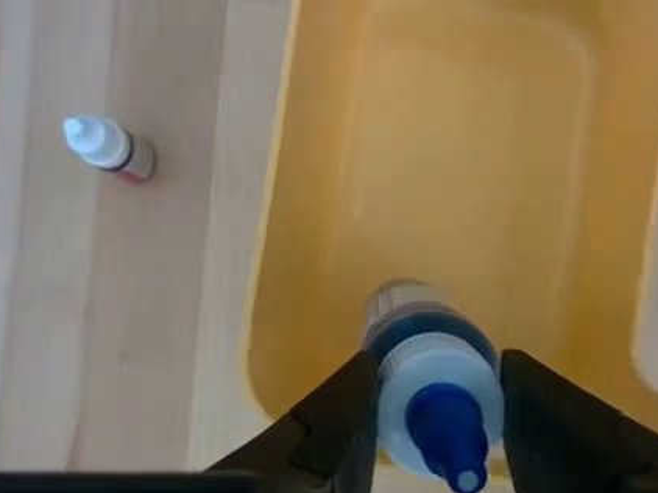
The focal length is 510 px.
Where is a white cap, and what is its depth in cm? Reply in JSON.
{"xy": [95, 134], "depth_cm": 17.9}
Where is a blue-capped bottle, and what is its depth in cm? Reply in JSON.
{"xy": [431, 348], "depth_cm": 9.8}
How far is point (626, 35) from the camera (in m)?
0.217
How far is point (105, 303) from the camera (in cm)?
22.0
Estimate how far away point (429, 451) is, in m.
0.087
